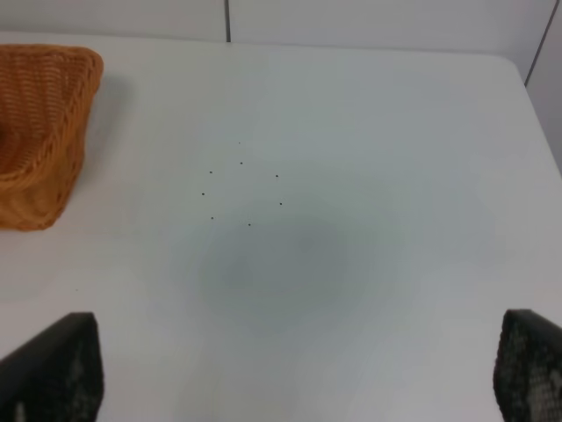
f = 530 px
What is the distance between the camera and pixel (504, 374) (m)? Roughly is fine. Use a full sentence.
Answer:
From the lens, pixel (504, 374) is about 0.12 meters away.
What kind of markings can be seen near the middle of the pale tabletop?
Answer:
small black dots
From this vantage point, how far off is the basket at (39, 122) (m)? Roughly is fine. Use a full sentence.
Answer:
Looking through the camera, the basket at (39, 122) is about 0.56 meters away.
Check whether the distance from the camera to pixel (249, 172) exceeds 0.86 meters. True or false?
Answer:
false
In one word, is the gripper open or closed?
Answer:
open
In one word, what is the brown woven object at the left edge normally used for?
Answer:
storage
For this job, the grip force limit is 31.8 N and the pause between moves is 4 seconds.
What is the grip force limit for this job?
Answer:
31.8 N
